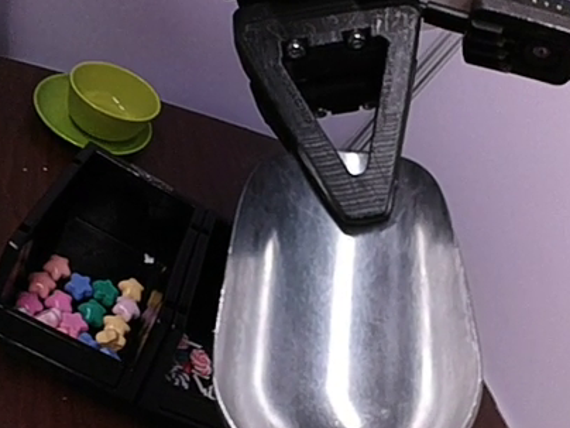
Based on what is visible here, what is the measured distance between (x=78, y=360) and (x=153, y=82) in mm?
475

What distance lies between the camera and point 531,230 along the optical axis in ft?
2.134

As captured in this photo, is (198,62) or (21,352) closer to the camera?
(21,352)

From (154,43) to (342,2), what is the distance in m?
0.531

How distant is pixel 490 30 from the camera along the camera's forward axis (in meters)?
0.167

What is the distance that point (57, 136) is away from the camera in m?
0.483

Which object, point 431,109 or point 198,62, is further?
point 431,109

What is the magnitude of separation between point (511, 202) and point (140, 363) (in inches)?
23.74

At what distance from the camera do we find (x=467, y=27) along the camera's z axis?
17.5 cm

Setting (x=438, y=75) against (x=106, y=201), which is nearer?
(x=106, y=201)

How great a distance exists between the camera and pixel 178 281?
33.9 cm

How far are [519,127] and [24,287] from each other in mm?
707

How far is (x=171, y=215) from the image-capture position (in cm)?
41.7

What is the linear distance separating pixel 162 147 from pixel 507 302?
0.537 m

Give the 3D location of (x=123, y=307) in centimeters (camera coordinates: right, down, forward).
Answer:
(-13.3, 7.3, 37.2)

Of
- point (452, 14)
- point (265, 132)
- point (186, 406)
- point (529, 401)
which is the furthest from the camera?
point (265, 132)

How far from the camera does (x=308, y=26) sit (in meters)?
0.159

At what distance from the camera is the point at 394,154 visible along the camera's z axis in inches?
5.89

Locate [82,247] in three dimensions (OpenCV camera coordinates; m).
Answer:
(-0.180, 0.027, 0.399)

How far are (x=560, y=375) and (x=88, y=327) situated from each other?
1.971 feet

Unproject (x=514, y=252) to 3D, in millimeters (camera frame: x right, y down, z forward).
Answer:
(346, 54, 666)

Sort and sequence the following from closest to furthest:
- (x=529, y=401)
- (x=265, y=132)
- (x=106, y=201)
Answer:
(x=106, y=201)
(x=529, y=401)
(x=265, y=132)

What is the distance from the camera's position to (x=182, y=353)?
0.377 meters
